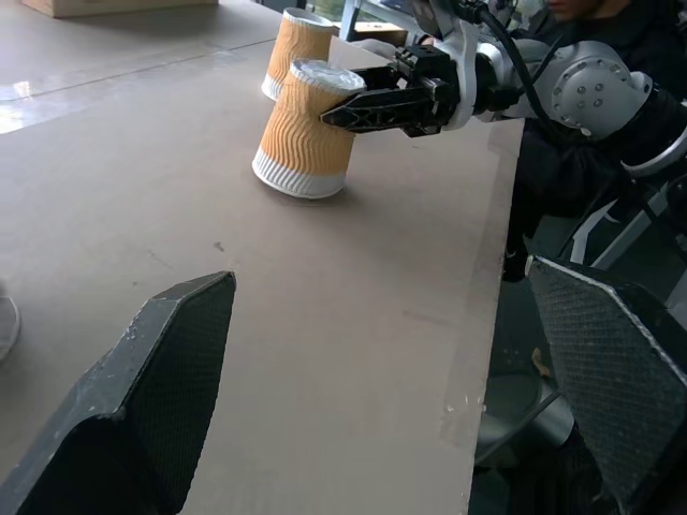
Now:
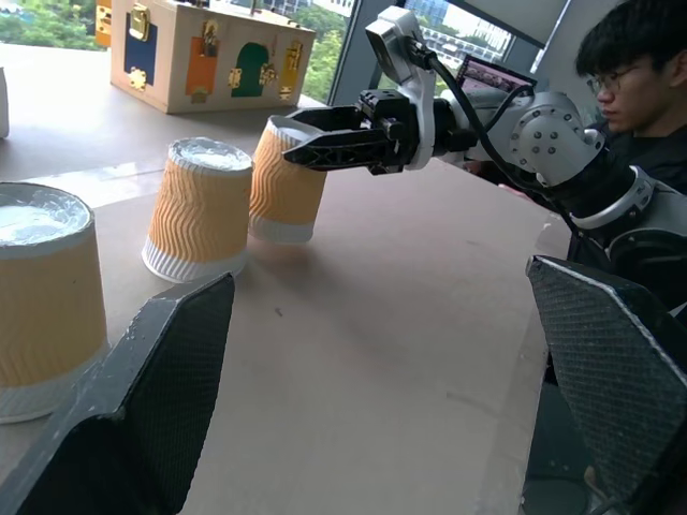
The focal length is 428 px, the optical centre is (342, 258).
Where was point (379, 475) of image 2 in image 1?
[342, 407]
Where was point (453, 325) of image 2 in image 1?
[408, 240]
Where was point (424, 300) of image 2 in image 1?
[377, 217]
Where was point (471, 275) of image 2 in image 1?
[424, 185]
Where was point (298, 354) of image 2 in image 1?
[245, 290]
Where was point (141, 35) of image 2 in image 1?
out of view
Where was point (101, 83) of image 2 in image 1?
out of view
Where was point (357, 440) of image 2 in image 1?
[317, 374]
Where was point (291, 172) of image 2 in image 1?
moved
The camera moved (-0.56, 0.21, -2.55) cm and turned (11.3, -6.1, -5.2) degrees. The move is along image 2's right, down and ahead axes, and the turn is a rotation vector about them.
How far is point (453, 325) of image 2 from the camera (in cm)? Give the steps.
In image 1: (408, 240)
Lens distortion: small
With the camera's turn undone = (408, 240) rotated by (-11.3, 6.1, 5.2) degrees = (454, 334)
Parallax in y = 334 - 325 = 9 px, too small to triangulate
Depth ≈ 34.3 cm
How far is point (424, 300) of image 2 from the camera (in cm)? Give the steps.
In image 1: (377, 217)
Lens distortion: small
With the camera's turn undone = (377, 217) rotated by (-11.3, 6.1, 5.2) degrees = (423, 307)
Parallax in y = 307 - 300 = 7 px, too small to triangulate
Depth ≈ 36.1 cm
